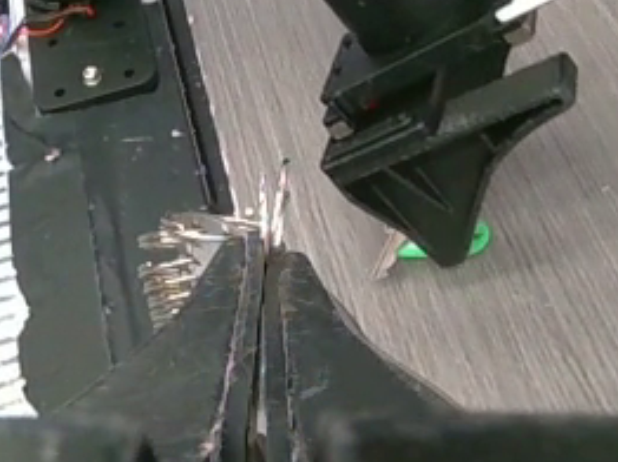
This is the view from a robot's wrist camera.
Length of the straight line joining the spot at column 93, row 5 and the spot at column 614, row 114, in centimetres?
About 29.9 cm.
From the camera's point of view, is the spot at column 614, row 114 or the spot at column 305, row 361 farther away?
That would be the spot at column 614, row 114.
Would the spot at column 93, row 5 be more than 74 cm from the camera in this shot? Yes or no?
no
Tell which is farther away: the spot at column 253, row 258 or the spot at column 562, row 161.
The spot at column 562, row 161 lies farther out.
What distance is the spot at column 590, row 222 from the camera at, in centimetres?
Somewhere near 43.5 cm.
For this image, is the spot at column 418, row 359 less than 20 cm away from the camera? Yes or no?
no
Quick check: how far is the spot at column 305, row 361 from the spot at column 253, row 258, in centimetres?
Roughly 4.2 cm in a straight line.
